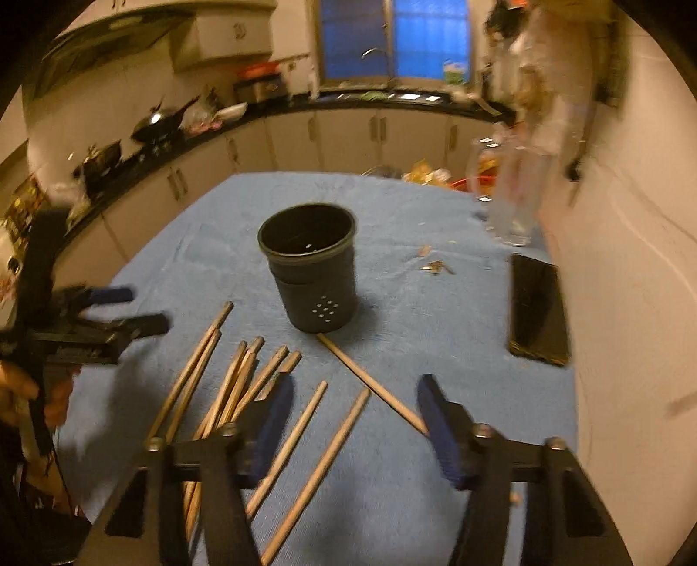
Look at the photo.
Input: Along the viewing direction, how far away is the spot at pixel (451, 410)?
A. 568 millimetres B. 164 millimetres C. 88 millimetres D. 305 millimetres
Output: C
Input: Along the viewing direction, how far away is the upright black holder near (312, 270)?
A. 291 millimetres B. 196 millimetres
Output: B
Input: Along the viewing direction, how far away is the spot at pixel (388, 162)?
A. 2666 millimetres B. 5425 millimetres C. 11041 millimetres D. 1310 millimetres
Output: D
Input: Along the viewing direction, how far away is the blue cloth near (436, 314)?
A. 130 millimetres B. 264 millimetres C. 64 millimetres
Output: B
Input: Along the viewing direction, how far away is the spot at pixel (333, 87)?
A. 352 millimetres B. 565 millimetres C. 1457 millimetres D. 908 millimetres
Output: C
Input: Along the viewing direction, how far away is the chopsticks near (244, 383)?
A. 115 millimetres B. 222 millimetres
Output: B
